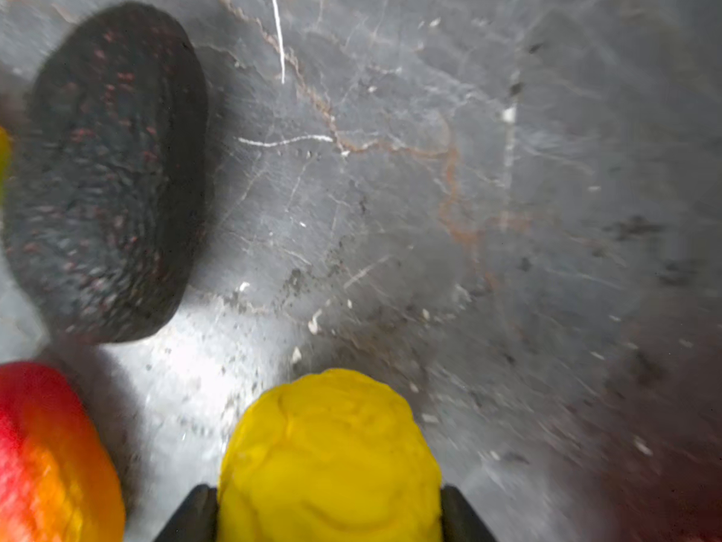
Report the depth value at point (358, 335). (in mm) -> 144
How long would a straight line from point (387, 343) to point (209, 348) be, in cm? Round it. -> 6
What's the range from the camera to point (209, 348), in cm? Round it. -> 15
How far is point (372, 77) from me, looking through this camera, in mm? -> 135
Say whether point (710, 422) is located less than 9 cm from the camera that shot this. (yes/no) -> No
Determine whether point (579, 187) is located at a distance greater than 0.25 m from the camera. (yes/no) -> No
